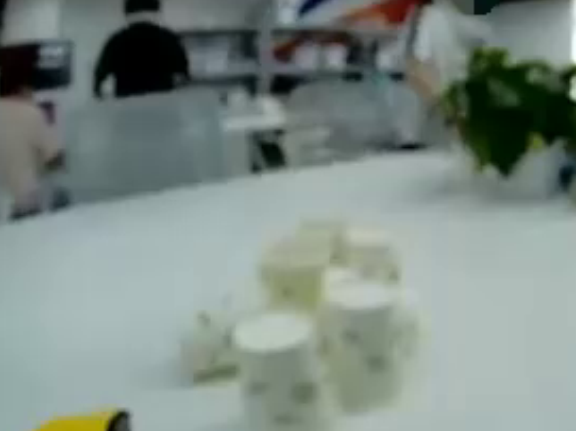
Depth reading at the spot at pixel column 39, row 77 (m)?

2.561

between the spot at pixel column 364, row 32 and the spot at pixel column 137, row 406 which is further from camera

spot at pixel column 364, row 32

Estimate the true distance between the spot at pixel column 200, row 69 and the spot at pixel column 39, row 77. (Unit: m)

2.645

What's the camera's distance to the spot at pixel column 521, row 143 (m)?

0.746

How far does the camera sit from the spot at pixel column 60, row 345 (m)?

0.437

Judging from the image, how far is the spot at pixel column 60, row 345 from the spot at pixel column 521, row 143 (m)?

0.794

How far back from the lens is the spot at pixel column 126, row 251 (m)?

0.720

